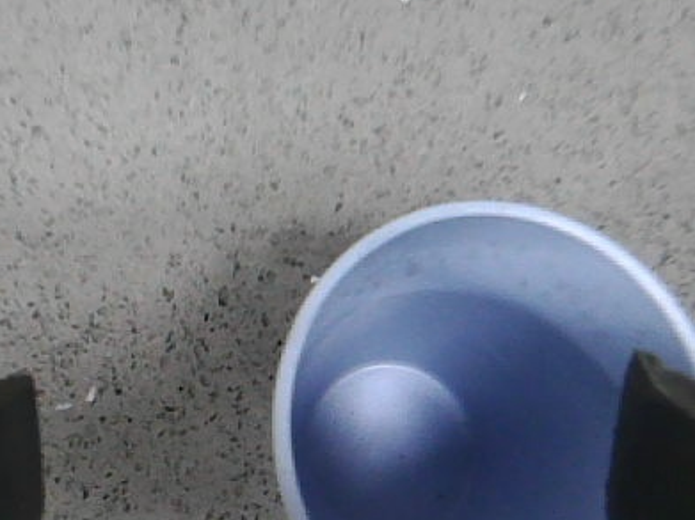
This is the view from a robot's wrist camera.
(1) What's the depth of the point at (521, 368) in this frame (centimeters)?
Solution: approx. 21.2 centimeters
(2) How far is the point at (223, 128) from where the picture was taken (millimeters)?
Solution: approx. 266 millimeters
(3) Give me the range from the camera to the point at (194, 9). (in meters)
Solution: approx. 0.275 meters
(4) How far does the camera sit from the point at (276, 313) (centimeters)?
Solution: approx. 25.3 centimeters
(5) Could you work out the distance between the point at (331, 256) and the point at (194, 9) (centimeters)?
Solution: approx. 9.2 centimeters
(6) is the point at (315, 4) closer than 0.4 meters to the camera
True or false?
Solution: true
